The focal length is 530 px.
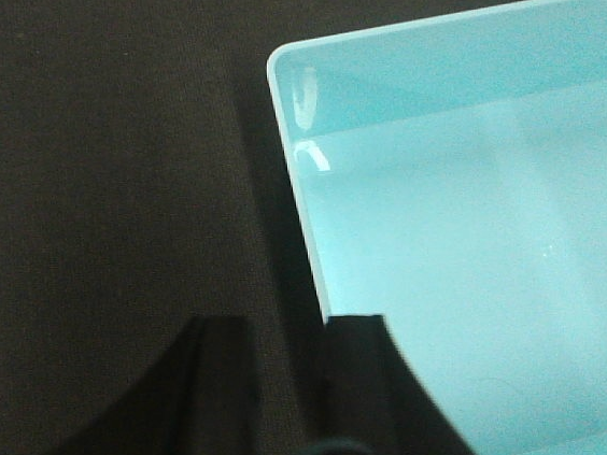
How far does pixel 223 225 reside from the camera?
1.116 ft

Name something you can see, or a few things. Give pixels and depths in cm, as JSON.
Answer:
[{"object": "belt", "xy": [87, 157], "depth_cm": 34.7}]

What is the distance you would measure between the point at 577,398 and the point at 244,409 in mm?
309

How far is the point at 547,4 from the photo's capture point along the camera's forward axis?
0.866 ft

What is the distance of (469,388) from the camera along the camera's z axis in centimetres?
32.9

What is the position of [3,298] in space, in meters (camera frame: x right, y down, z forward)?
(-0.181, 0.043, 0.320)

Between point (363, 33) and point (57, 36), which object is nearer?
point (363, 33)

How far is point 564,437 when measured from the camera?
0.327 m

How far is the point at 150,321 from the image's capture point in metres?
0.322

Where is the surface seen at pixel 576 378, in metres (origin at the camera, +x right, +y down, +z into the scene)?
(0.162, 0.089, 0.334)

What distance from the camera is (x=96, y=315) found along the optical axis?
1.052 feet

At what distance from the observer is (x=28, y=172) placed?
0.342m

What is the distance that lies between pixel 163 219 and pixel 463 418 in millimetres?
217

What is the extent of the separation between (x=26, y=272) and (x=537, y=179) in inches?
13.10

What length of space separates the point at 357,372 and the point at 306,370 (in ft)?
0.788

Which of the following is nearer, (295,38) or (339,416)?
(339,416)

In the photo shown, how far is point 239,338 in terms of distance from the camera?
100mm
